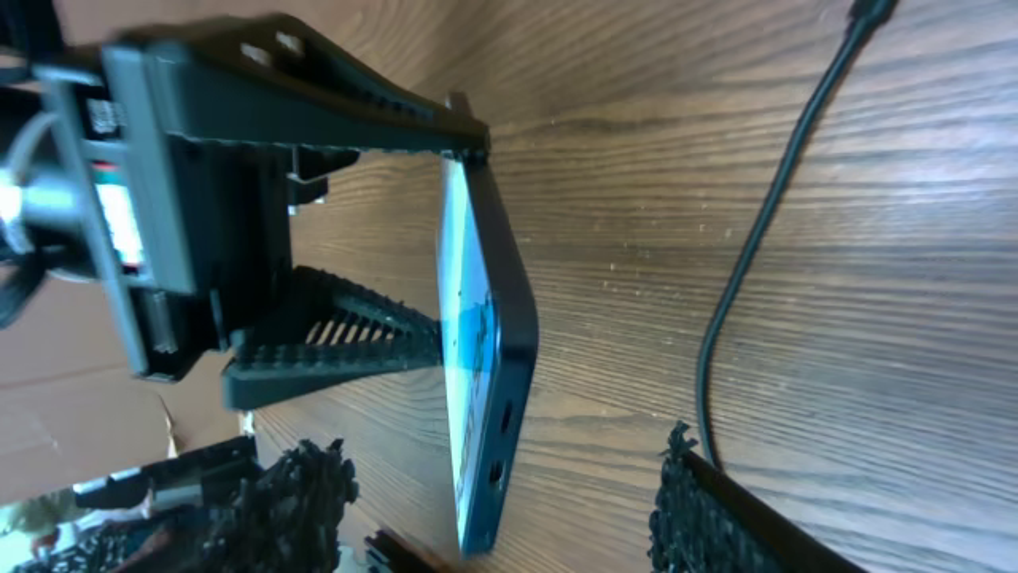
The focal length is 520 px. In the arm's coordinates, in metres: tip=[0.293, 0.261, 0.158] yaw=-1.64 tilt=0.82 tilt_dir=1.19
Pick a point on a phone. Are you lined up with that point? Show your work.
Phone: pixel (485, 296)
Going straight down, the gripper lands at: (801, 312)
Error right in the image ≈ -0.011 m
Error up in the image ≈ 0.030 m
Image right, in the arm's axes = (cos(yaw), sin(yaw)) = (cos(-1.64), sin(-1.64)) = (-0.069, -0.998)
Image up, in the arm's axes = (-sin(yaw), cos(yaw)) = (0.998, -0.069)
Move = error right × image right + error up × image up = -0.011 × (-0.069, -0.998) + 0.030 × (0.998, -0.069) = (0.031, 0.009) m
Goal = tip + move = (0.293, 0.261) + (0.031, 0.009) = (0.324, 0.270) m
Length of the move = √(0.031² + 0.009²) = 0.032 m
Lined up (within 0.02 m)? 0.032 ≥ 0.02, so no
